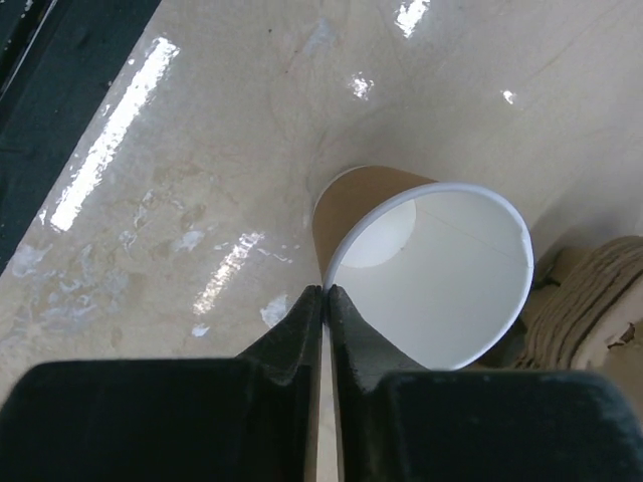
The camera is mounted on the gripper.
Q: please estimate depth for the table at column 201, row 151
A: 21.2 centimetres
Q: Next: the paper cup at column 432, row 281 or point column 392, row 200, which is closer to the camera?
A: point column 392, row 200
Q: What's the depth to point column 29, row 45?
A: 18.3 centimetres
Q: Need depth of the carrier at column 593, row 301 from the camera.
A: 21.2 centimetres
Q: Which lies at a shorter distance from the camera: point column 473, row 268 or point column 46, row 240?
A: point column 473, row 268
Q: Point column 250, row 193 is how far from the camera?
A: 22.4 centimetres
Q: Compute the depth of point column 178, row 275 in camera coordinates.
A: 23.2 centimetres
